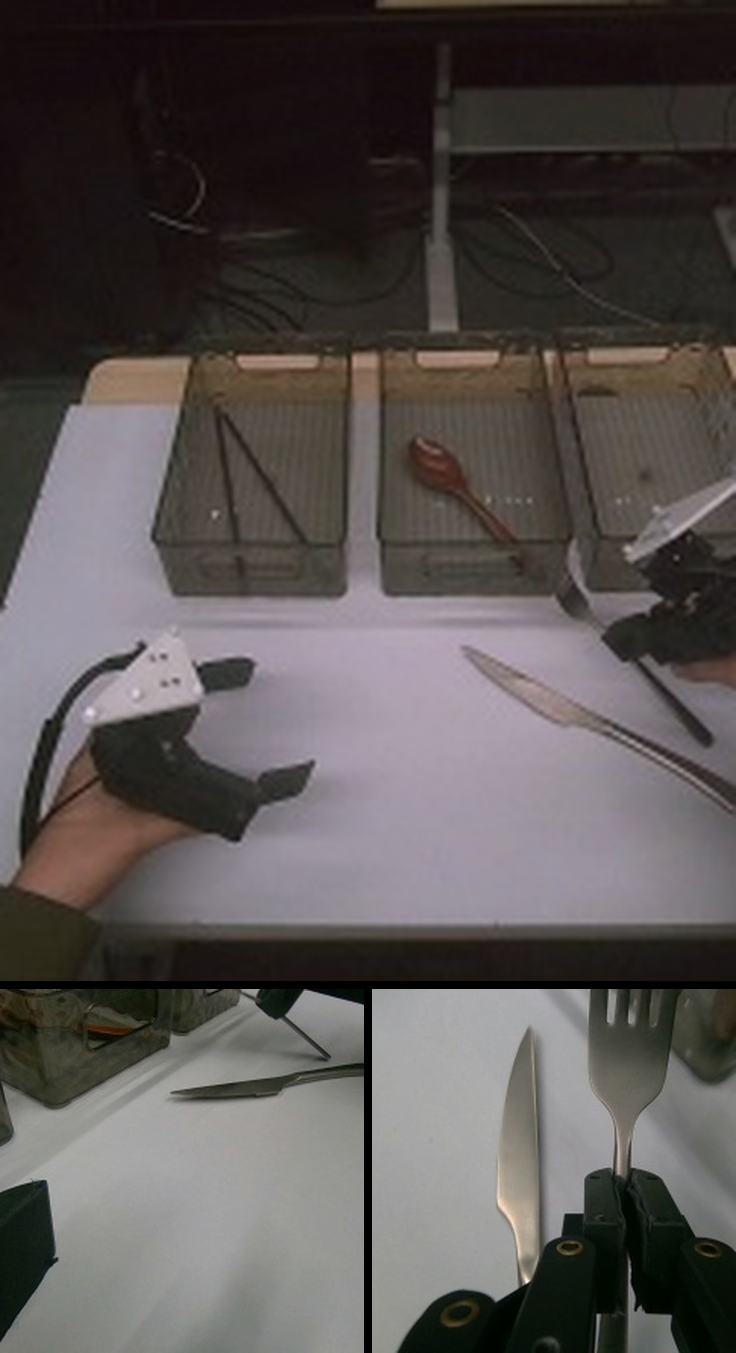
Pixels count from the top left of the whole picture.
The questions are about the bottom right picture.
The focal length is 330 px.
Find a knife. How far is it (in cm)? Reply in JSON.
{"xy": [520, 1163], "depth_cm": 16.4}
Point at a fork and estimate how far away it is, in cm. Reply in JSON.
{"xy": [629, 1061], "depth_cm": 9.7}
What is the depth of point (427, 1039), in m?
0.188
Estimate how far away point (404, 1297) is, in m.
0.155
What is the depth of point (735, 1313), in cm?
5.3
